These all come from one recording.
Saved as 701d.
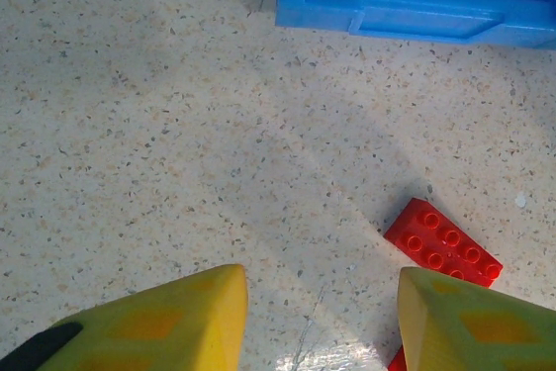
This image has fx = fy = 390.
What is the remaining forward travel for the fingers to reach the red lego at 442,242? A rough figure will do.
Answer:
10 cm.
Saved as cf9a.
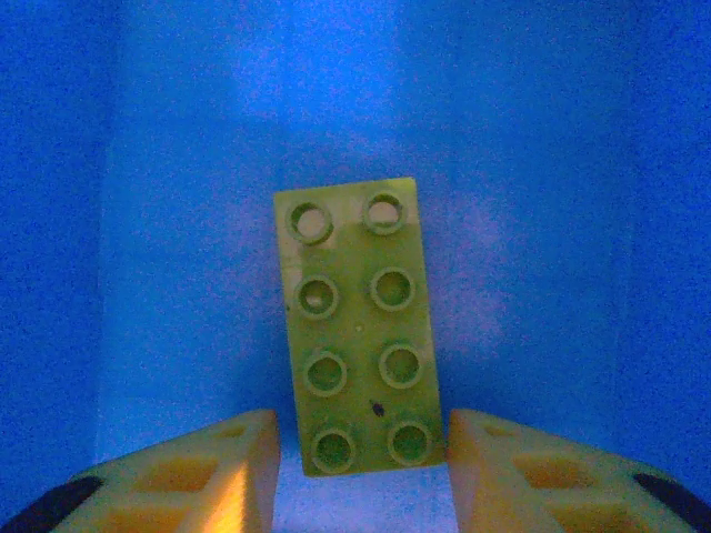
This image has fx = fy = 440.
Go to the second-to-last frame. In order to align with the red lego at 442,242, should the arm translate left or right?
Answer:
Right.
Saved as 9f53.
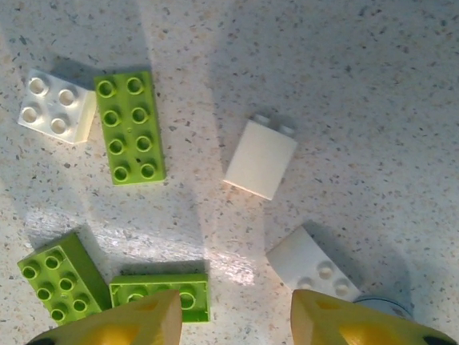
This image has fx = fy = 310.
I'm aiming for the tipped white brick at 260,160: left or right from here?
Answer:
Right.
